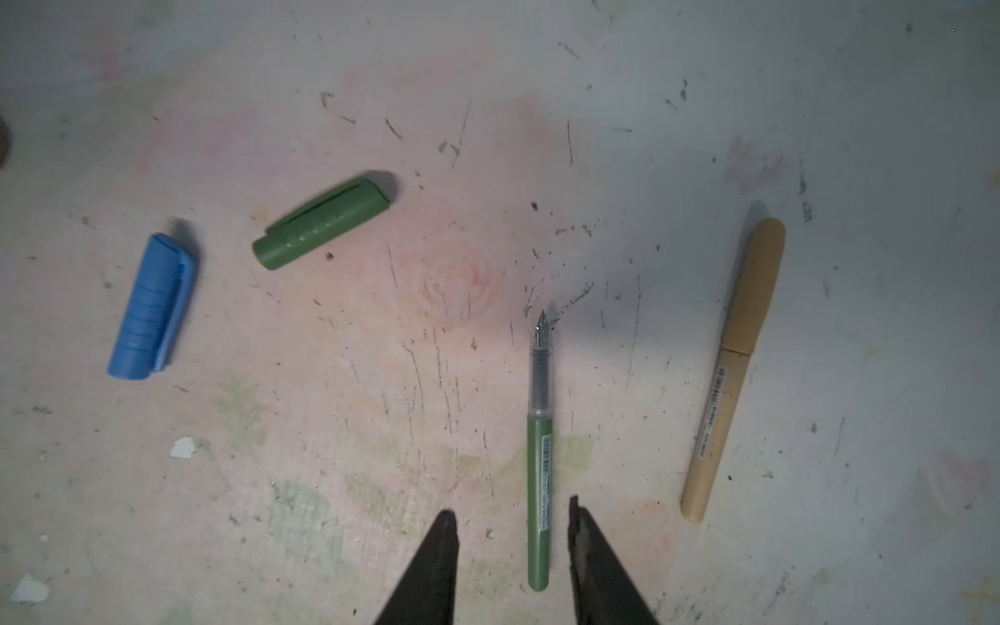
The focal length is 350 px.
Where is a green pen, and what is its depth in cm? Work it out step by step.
Pixel: (538, 476)
Endpoints: (539, 317), (539, 591)
Span in the image = 591 - 317 = 274 px
Physical span ≈ 12.3 cm
Depth = focal length * physical span / span in the image = 350 * 12.3 / 274 = 15.7 cm
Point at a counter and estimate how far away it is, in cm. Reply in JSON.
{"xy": [812, 109], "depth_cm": 16.7}
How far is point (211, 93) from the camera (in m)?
0.15
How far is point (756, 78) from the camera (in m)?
0.16
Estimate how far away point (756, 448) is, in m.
0.18
